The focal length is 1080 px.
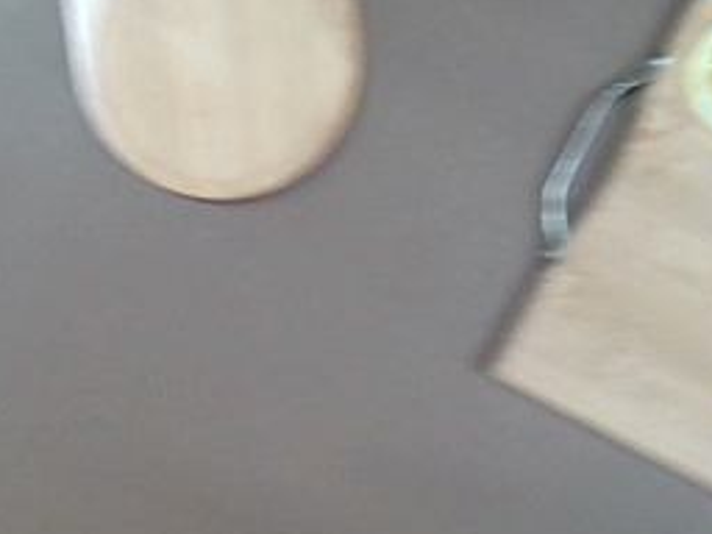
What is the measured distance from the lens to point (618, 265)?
553mm

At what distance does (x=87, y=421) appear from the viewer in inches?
21.62

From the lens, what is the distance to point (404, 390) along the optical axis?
56.3 centimetres

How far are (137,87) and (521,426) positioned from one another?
0.855 ft

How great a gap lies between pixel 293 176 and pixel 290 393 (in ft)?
0.36

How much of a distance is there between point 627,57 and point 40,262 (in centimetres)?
31.2

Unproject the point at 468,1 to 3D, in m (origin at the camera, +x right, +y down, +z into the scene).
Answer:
(0.054, -0.129, 0.558)

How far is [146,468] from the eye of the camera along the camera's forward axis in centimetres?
55.3

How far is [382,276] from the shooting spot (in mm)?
559

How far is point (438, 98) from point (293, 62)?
7.5cm

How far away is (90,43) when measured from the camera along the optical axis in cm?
53.3

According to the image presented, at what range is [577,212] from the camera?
0.56m

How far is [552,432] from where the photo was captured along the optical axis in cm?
57.0

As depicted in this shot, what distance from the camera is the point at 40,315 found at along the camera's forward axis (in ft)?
1.79

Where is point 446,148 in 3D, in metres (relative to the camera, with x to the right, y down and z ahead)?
(0.044, -0.058, 0.560)

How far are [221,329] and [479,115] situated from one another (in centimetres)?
16.9

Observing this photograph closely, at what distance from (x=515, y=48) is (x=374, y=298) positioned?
0.465ft

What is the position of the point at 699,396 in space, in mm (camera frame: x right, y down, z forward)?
(174, 67, 559)
